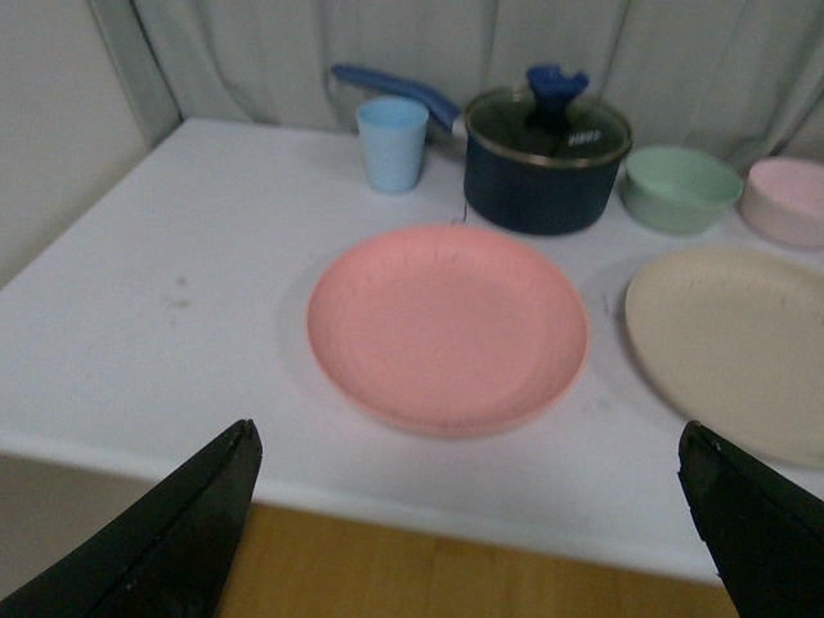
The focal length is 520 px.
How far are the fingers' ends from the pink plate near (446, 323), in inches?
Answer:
13.7 in.
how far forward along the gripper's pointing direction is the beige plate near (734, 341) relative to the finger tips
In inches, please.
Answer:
11.2 in.
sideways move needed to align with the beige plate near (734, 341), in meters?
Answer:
Right by 0.265 m.
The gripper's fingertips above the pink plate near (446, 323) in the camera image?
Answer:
No.
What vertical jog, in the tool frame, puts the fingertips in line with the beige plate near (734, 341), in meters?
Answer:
Down by 0.165 m.
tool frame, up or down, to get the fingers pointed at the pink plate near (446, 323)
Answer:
Down.
